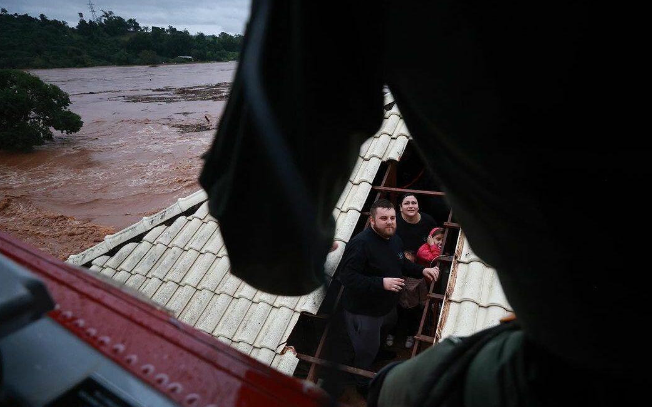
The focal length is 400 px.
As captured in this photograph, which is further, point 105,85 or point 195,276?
point 105,85

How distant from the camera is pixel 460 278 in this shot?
3480 mm

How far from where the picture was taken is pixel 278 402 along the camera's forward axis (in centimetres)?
78

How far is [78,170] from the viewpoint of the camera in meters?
14.0

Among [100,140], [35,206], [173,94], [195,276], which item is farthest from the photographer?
[173,94]

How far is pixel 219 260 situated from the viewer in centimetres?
476

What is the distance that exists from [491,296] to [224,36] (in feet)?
161

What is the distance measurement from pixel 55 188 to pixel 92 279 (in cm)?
1438

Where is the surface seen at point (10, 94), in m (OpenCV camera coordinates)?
(-9.95, -3.44, 12.52)

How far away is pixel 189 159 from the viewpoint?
14.5m

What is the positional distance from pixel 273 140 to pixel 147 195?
13.4 metres

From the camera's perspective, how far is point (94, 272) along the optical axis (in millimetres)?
1150

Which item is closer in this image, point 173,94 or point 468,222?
point 468,222

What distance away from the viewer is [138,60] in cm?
4285

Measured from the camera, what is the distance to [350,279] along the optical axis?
132 inches

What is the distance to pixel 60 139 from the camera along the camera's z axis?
52.5 ft

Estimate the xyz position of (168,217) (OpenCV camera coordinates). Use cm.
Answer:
(-230, 20, 578)

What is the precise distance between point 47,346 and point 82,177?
14918 millimetres

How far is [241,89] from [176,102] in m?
23.3

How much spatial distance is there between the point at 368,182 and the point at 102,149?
578 inches

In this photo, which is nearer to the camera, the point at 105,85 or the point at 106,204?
the point at 106,204

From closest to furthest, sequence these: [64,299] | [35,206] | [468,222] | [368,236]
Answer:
[468,222], [64,299], [368,236], [35,206]

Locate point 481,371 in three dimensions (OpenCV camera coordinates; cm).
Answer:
(34, 37, 86)
